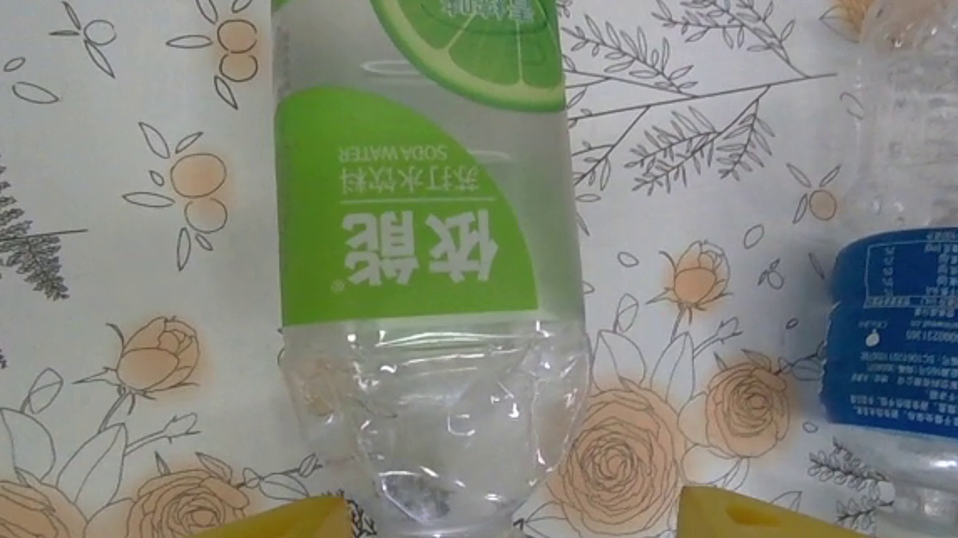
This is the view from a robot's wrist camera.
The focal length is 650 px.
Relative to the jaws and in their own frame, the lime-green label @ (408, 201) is 1.7 centimetres left, 3.7 centimetres up and 3.6 centimetres forward.
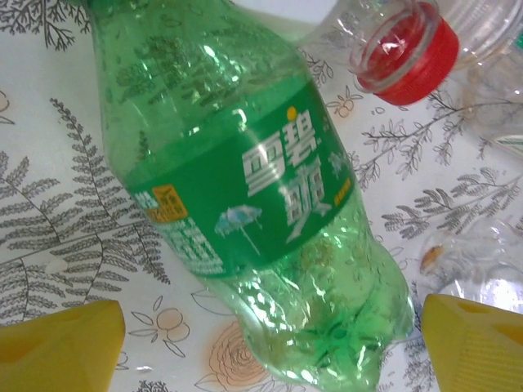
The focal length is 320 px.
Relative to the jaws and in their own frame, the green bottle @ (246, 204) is 0.6 centimetres left, 4.0 centimetres up and 0.7 centimetres back.
